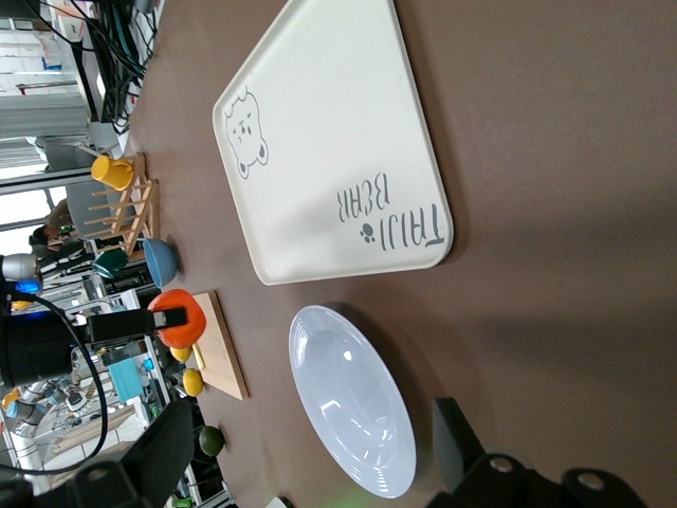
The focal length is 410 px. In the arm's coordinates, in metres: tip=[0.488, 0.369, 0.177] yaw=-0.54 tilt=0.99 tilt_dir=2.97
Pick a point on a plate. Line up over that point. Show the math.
Plate: pixel (353, 404)
Where the gripper would land: (549, 280)
Gap right in the picture ≈ -0.184 m
Gap up in the picture ≈ -0.238 m
Picture right, in the arm's axes = (cos(yaw), sin(yaw)) = (cos(-0.54), sin(-0.54)) = (0.858, -0.514)
Picture up, in the arm's axes = (-sin(yaw), cos(yaw)) = (0.514, 0.858)
Move = gap right × picture right + gap up × picture up = -0.184 × (0.858, -0.514) + (-0.238) × (0.514, 0.858) = (-0.280, -0.110) m
Target = tip + move = (0.488, 0.369) + (-0.280, -0.110) = (0.208, 0.259) m
Distance to move = √((-0.280)² + (-0.110)²) = 0.301 m
Lined up to begin with (within 0.02 m)? 0.301 ≥ 0.02, so no
